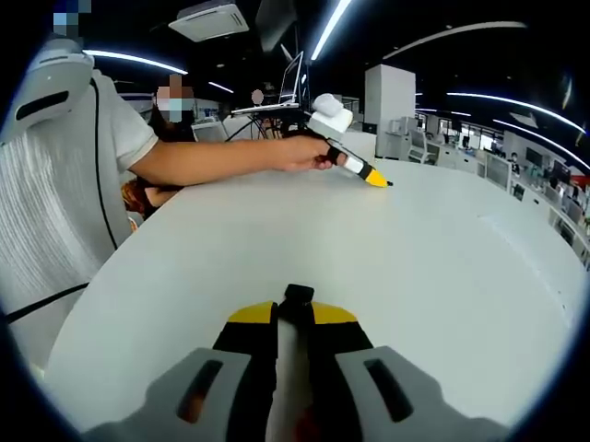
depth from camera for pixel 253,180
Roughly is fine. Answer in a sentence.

The camera depth at pixel 253,180 is 16 inches.

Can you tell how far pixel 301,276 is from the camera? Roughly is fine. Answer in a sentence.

In this image, the depth of pixel 301,276 is roughly 6 inches.

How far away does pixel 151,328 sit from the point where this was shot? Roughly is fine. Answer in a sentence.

Pixel 151,328 has a depth from the camera of 4 inches.

